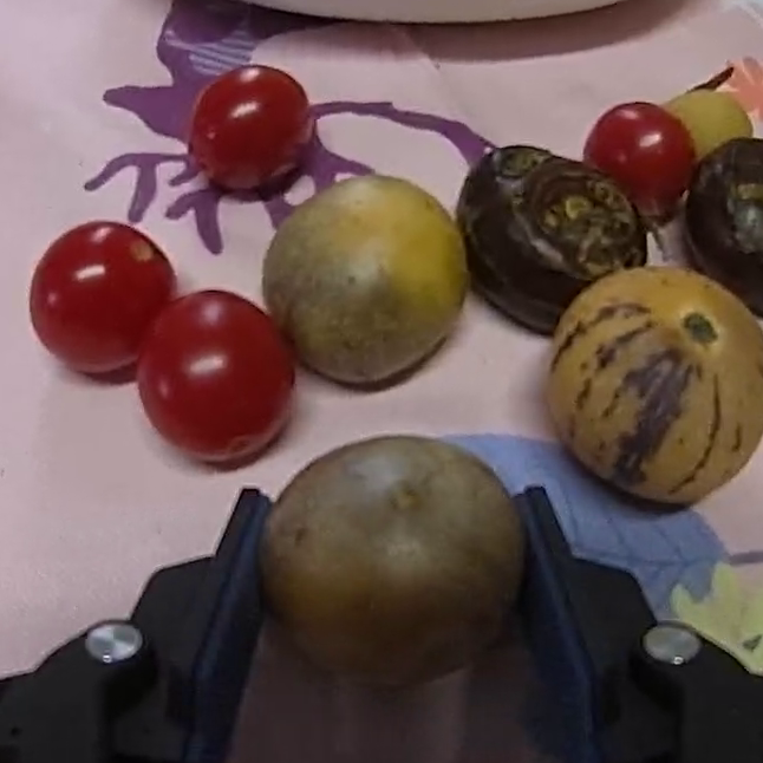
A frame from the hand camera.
On a mirror-reversed display of this view, which side of the yellow-green fruit located at (x=367, y=278) would the striped yellow fruit located at (x=663, y=387) show up on, right or left? Answer: left
Working up from the photo's lower edge, would the yellow-green fruit located at (x=367, y=278) be met later than the round brown fruit located at (x=391, y=559)? Answer: yes
If the photo were rotated 180 degrees, which side of the round brown fruit located at (x=391, y=559) would the striped yellow fruit located at (x=663, y=387) be on, left or right? Answer: left
With pixel rows counted downward from the top edge, which has the larger row number, the striped yellow fruit located at (x=663, y=387) or the round brown fruit located at (x=391, y=559)? Answer: the round brown fruit
